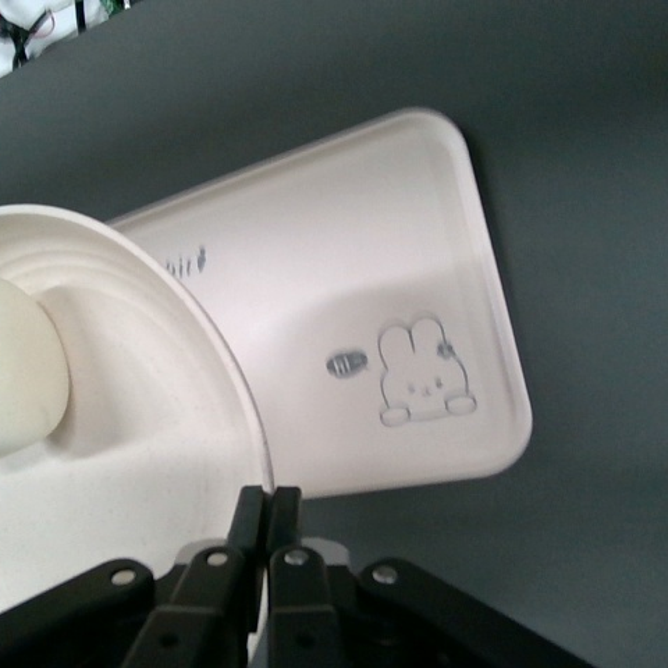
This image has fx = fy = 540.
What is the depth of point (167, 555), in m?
0.19
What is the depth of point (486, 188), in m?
0.31
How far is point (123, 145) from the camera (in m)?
0.41
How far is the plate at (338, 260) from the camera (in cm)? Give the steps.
Actual span ≈ 22.6 cm
Edge pixels: (279, 158), (405, 485)
Apparent span = sqrt((405 - 279)^2 + (485 - 158)^2) = 350 px
Depth = focal length * actual span / apparent span = 540 * 22.6 / 350 = 34.9 cm
